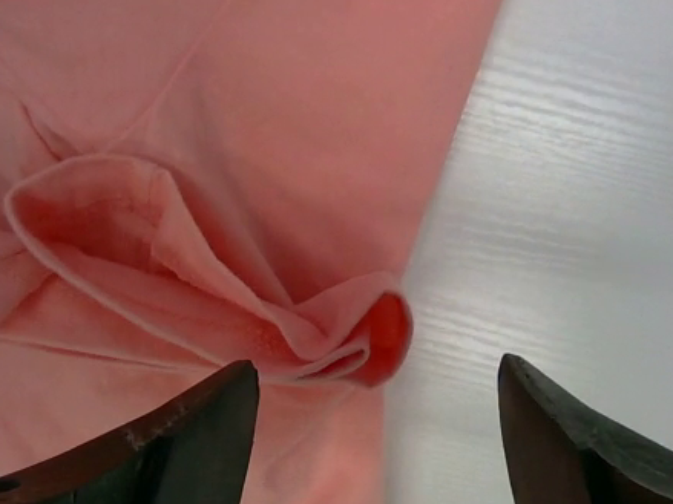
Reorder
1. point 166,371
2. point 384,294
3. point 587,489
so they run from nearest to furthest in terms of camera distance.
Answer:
point 587,489 → point 384,294 → point 166,371

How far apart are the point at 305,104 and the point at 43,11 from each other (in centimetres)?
8.1

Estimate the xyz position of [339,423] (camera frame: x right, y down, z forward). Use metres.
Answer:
(0.001, 0.063, 0.221)

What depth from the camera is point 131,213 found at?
0.672 ft

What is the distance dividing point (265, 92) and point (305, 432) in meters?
0.119

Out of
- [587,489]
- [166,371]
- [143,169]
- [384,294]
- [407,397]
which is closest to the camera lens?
[587,489]

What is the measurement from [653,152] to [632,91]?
0.076 feet

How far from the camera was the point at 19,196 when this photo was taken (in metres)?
0.187

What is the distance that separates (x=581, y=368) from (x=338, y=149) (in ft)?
0.422

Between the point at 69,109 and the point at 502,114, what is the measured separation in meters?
0.141

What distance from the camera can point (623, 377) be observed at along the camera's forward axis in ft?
0.762

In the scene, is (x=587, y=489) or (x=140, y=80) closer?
(x=587, y=489)

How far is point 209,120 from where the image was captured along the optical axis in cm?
20.5

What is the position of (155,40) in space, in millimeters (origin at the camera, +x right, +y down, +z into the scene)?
(-55, -65, 197)

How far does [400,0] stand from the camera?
0.195 metres

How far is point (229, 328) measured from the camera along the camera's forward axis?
0.608 feet

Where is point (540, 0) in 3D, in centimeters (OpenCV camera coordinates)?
(6.6, -8.2, 19.5)

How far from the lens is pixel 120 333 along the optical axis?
19.3 cm

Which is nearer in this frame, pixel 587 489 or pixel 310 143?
pixel 587 489

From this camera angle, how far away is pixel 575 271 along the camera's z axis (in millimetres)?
221

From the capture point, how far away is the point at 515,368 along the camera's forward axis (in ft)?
0.429

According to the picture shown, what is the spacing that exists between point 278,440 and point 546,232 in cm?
12.4

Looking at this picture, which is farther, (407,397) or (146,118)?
(407,397)
